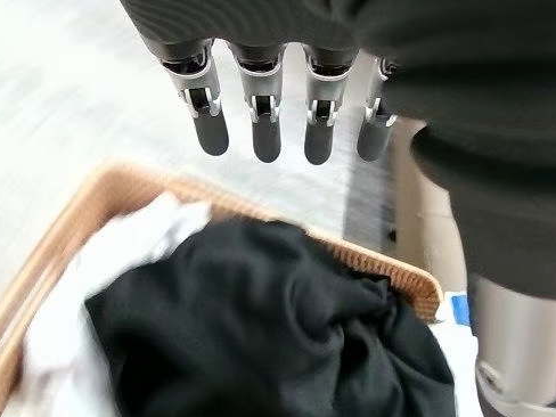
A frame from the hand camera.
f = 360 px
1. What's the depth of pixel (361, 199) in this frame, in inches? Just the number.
33
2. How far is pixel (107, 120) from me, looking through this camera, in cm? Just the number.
71
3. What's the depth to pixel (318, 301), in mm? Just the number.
275
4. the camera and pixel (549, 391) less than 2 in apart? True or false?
false
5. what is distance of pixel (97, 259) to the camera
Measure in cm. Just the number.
29
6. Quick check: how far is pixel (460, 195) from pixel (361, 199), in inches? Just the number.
31
